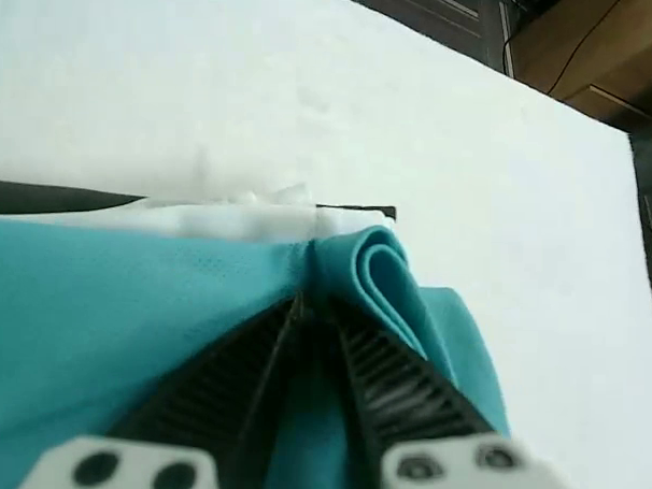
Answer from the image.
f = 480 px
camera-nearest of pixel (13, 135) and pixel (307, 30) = Pixel (13, 135).
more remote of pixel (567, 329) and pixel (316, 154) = Pixel (567, 329).
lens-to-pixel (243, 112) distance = 8.2 inches.
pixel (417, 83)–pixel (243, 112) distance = 4.3 inches.
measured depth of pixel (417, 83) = 10.5 inches.
